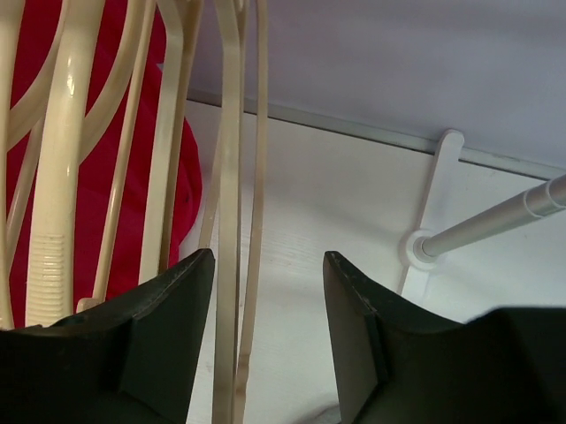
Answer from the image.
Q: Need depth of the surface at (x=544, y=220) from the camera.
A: From the viewpoint of this photo, the surface at (x=544, y=220) is 49.7 cm away.
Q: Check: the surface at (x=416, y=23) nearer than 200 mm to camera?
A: No
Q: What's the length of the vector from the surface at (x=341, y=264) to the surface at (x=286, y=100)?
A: Measured in 3D, the distance from the surface at (x=341, y=264) to the surface at (x=286, y=100) is 46.8 cm.
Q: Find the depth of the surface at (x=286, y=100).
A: From the viewpoint of this photo, the surface at (x=286, y=100) is 54.4 cm away.
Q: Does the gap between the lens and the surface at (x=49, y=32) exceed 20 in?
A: No
